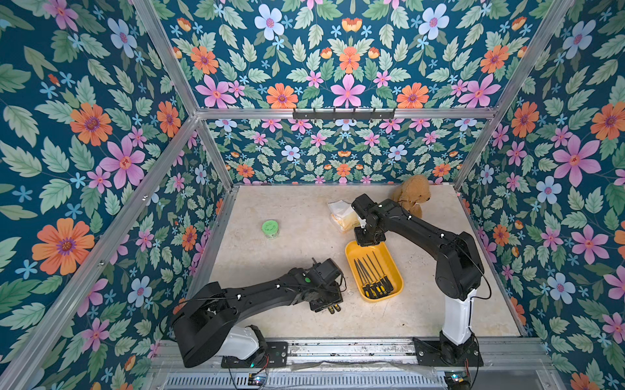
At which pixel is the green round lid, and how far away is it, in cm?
(270, 228), 100.5 cm
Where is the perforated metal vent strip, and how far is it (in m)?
(391, 378), 0.716 m
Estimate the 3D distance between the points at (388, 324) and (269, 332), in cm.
40.5
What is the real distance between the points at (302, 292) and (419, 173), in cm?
90.1
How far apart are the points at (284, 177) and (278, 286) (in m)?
0.767
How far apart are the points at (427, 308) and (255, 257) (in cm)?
68.1
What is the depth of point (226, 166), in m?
1.180
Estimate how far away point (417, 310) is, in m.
0.844
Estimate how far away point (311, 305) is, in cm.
75.1
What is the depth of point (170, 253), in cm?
84.6
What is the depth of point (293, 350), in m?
0.763
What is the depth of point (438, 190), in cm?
122.3
